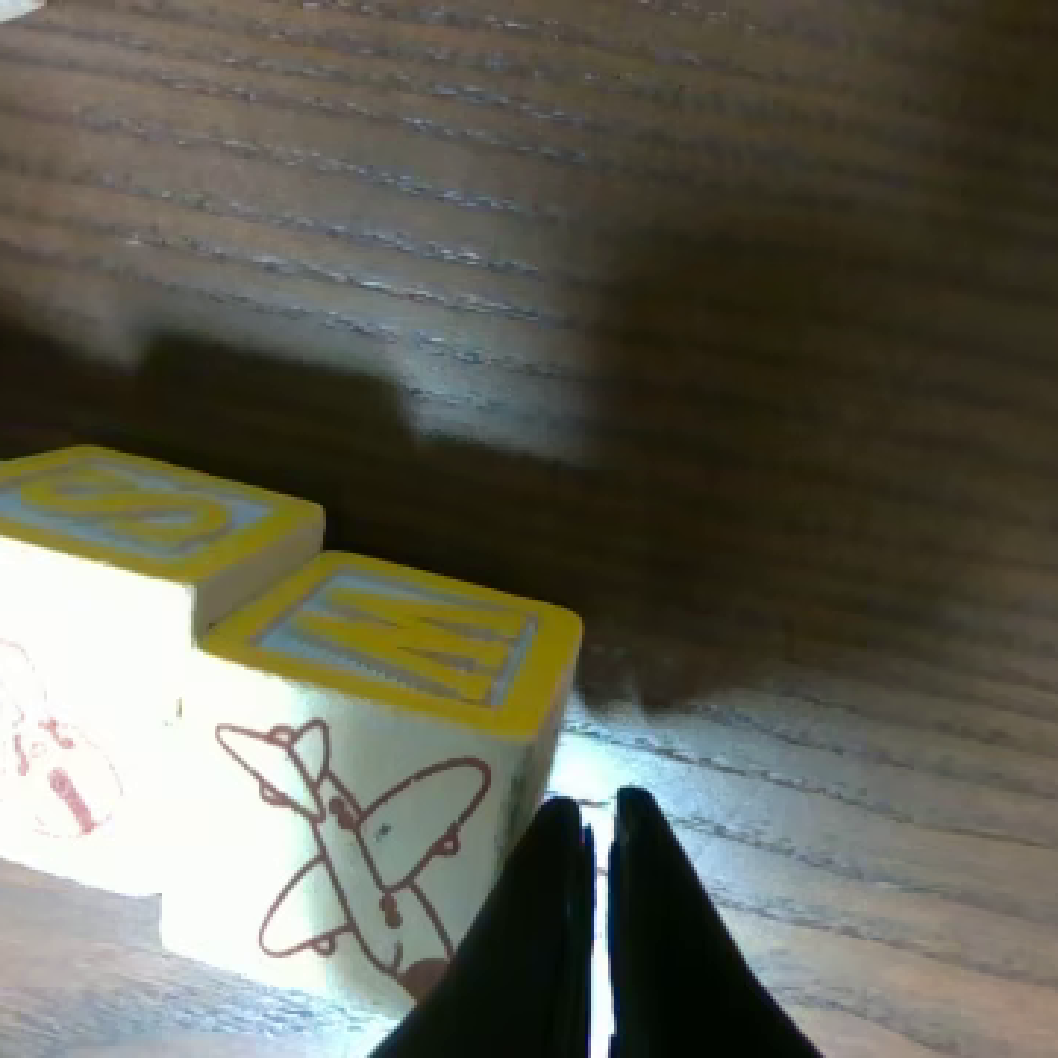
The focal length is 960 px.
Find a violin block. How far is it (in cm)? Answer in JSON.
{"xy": [72, 556], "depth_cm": 7.8}
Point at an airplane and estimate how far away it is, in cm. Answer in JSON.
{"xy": [380, 839], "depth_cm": 8.0}
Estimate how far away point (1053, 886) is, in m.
0.110
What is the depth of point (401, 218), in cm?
9.8
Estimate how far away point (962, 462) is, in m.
0.099
